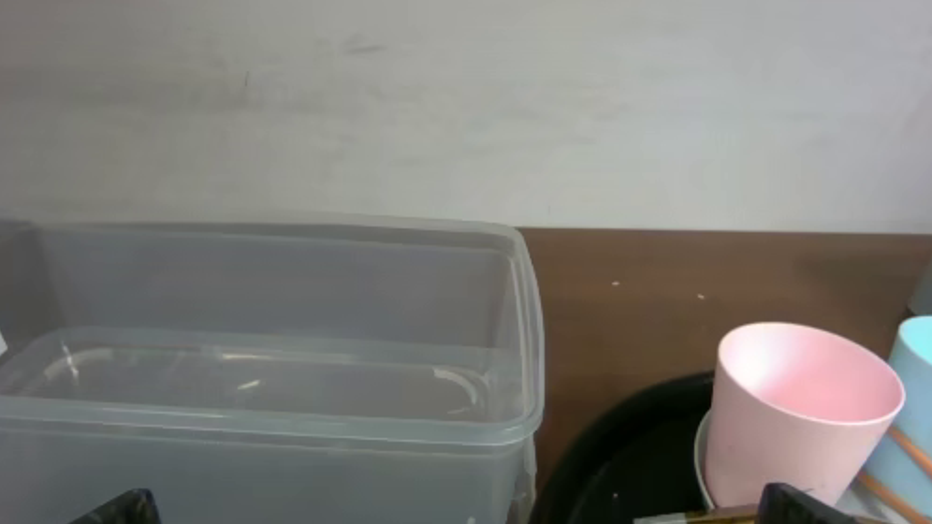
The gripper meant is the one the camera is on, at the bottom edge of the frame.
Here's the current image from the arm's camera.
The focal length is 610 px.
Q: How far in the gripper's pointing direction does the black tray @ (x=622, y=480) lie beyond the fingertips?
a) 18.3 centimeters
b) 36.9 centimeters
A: a
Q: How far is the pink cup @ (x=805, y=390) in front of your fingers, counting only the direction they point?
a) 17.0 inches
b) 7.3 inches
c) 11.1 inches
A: b
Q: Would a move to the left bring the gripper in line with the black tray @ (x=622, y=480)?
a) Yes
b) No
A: b
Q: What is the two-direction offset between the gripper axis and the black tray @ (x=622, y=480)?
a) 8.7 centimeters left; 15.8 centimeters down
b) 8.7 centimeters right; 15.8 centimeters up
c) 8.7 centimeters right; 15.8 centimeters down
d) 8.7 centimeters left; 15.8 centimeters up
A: c
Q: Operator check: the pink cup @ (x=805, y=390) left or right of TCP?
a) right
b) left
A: a
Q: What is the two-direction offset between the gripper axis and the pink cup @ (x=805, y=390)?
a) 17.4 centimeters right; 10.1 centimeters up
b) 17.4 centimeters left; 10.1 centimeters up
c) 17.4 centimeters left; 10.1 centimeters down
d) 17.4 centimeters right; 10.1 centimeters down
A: d
